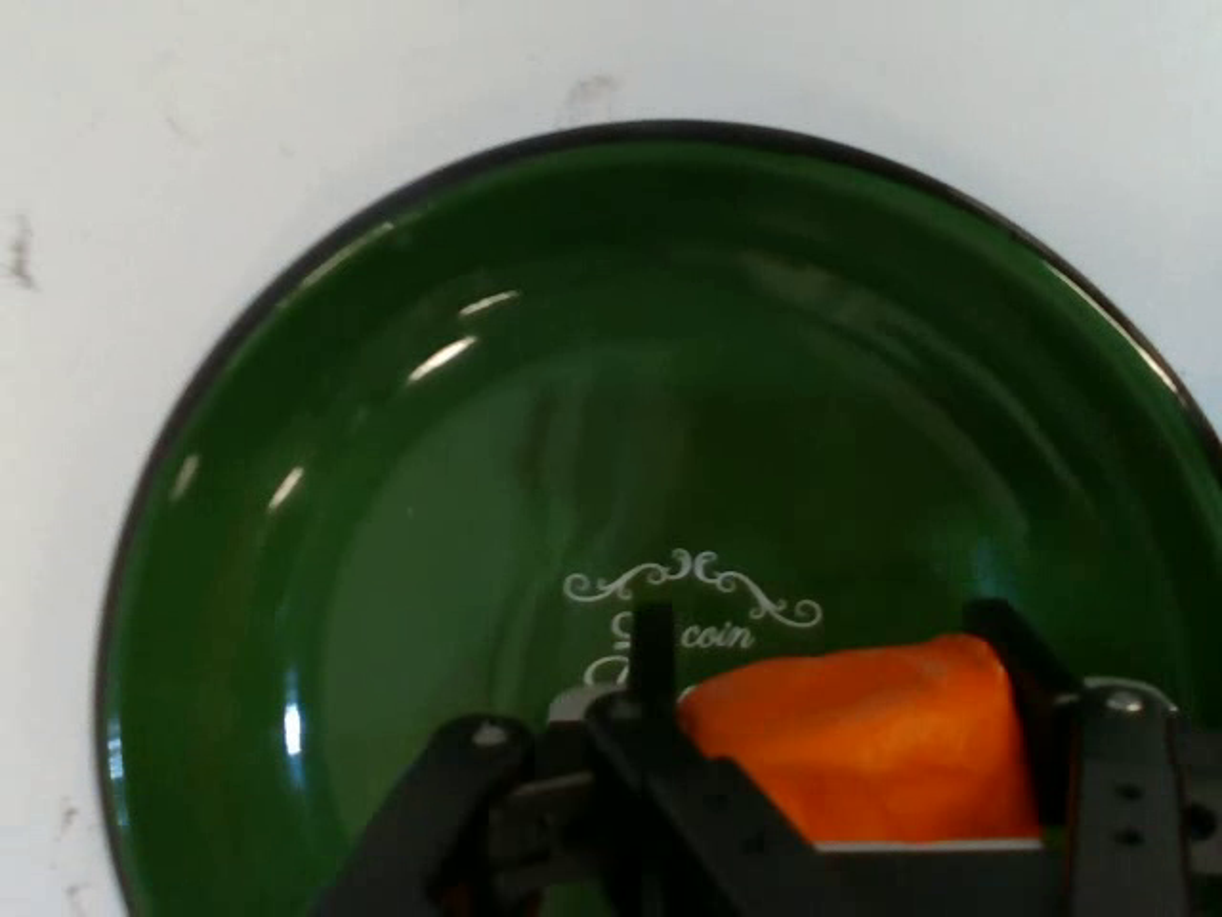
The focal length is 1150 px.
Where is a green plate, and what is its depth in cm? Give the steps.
Location: (745, 373)
Opposite edges: (112, 588), (1169, 372)
Apparent span = √((1169 − 112)² + (588 − 372)²) = 1079 px
Physical span ≈ 20.9 cm
Distance from the camera = focal length × physical span / apparent span = 1150 × 20.9 / 1079 = 22.3 cm
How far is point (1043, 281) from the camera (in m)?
0.214
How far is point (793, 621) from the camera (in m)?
0.240
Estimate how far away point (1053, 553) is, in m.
0.227
